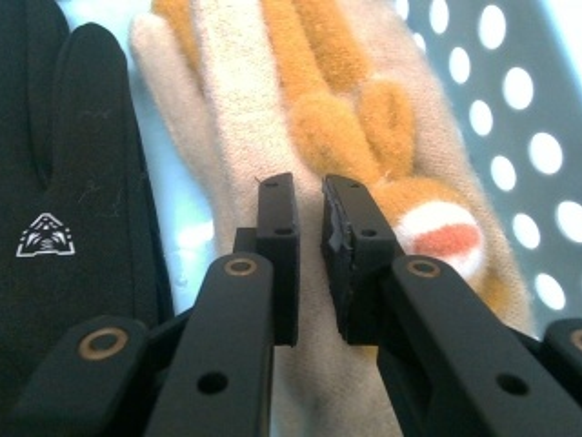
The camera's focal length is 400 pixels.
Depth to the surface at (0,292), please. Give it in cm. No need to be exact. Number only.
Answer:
11
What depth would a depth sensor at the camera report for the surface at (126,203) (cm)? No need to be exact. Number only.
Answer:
13
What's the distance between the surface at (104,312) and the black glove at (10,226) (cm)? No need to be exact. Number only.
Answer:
4
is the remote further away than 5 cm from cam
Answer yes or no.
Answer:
No remote visible.
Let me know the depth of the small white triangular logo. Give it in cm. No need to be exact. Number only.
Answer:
11
